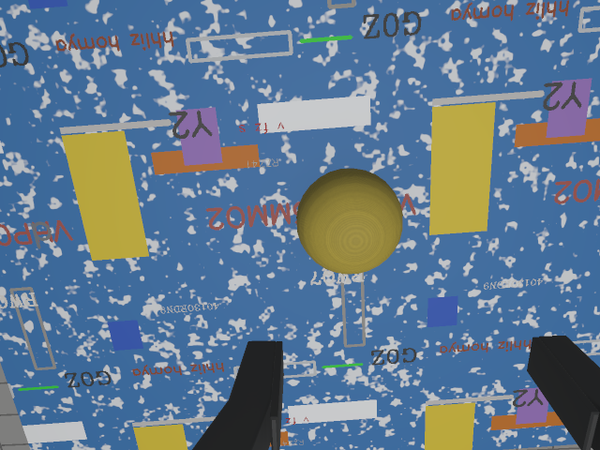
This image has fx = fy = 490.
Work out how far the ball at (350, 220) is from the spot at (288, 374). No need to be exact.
4 in

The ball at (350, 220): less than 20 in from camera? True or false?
true

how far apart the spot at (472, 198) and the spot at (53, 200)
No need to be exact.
7 in

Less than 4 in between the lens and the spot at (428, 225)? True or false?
false

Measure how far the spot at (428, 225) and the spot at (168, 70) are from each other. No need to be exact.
5 in

